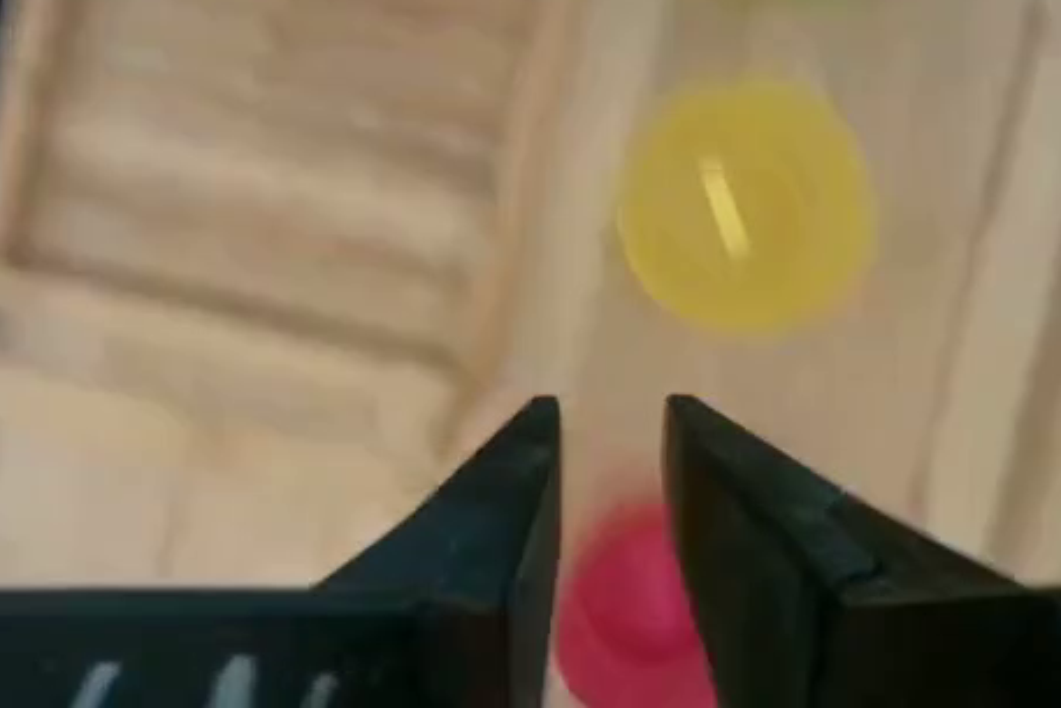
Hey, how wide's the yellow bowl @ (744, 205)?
11.9 cm.

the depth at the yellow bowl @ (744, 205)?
38.8 cm.

